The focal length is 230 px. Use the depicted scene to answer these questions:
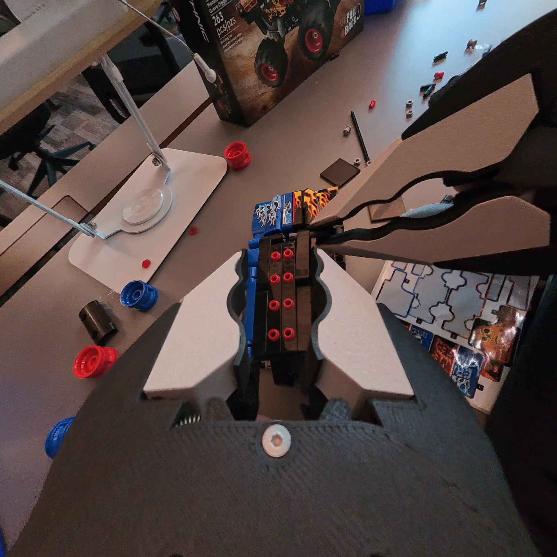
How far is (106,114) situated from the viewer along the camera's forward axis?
2.355 m

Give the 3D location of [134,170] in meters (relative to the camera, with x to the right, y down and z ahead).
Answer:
(-0.241, -0.181, 0.391)

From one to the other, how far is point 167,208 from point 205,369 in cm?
30.0

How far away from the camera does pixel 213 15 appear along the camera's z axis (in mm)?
249

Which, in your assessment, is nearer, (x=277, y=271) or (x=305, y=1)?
(x=277, y=271)

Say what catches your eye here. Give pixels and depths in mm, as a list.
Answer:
- black cylinder (97,325): 253 mm
- thin axle (360,136): 279 mm
- grey table (286,144): 315 mm
- lego box (271,51): 308 mm
- sticker sheet (458,307): 182 mm
- black tile (340,172): 267 mm

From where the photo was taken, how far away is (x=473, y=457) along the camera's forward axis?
0.164 ft

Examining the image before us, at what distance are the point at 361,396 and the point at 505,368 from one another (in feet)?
0.547

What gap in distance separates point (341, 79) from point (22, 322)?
0.551 metres

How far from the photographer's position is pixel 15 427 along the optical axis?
0.240 meters

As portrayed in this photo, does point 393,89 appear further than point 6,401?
Yes

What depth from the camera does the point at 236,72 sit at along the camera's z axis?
29.6cm

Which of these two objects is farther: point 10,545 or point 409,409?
point 10,545

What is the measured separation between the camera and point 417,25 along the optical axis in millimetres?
350

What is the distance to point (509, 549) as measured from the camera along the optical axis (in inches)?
1.55

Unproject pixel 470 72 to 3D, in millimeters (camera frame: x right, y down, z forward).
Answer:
(70, -76, 86)

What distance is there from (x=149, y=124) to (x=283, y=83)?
26.9cm

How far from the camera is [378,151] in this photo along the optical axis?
0.268m
